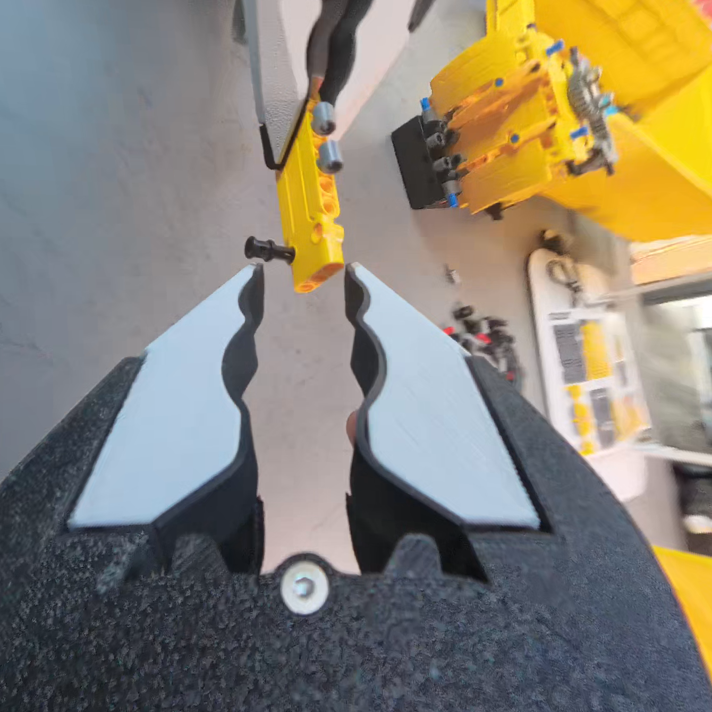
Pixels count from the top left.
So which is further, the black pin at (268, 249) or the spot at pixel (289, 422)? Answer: The spot at pixel (289, 422)
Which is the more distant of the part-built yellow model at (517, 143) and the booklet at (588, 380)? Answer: The booklet
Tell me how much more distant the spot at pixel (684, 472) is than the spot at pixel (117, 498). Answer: 1.996 m
